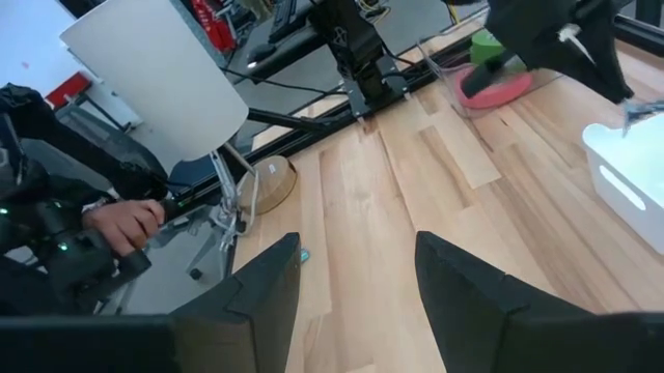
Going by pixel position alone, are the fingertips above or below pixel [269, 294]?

above

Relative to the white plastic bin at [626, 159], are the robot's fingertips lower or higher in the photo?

lower

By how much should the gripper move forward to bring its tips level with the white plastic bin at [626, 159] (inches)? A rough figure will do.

8 in

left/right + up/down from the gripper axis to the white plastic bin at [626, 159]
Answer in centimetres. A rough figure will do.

26 cm to the right, 3 cm down

